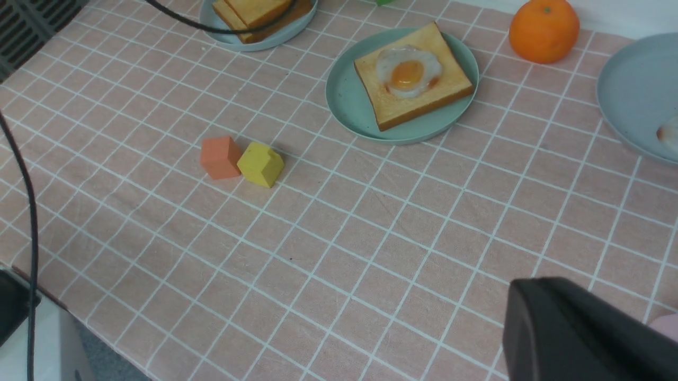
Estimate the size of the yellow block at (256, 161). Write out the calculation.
True size ≈ 4.7 cm
Edges: (243, 153), (278, 175)
Size in pixels = sqrt((278 - 243)^2 + (175 - 153)^2) = 41 px
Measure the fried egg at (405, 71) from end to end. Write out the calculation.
True size ≈ 7.5 cm
Edges: (378, 77), (441, 65)
Size in pixels = sqrt((441 - 378)^2 + (77 - 65)^2) = 64 px
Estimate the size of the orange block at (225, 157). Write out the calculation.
True size ≈ 4.7 cm
Edges: (200, 161), (241, 155)
Size in pixels = sqrt((241 - 200)^2 + (161 - 155)^2) = 41 px
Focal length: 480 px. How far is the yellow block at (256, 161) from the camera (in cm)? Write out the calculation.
Depth = focal length * true size / size in pixels = 480 * 4.7 / 41 = 55.0 cm
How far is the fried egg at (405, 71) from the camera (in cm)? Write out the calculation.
Depth = focal length * true size / size in pixels = 480 * 7.5 / 64 = 56.2 cm
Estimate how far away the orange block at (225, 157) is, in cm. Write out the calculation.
Depth = focal length * true size / size in pixels = 480 * 4.7 / 41 = 55.0 cm
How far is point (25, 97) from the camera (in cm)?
75.6
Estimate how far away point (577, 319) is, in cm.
9.1
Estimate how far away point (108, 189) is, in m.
0.616
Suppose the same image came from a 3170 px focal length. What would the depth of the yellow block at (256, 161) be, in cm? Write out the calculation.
Depth = focal length * true size / size in pixels = 3170 * 4.7 / 41 = 363.4 cm
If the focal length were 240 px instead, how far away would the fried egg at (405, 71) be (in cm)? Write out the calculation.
Depth = focal length * true size / size in pixels = 240 * 7.5 / 64 = 28.1 cm
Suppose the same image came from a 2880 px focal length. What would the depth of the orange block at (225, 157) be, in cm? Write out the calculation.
Depth = focal length * true size / size in pixels = 2880 * 4.7 / 41 = 330.1 cm
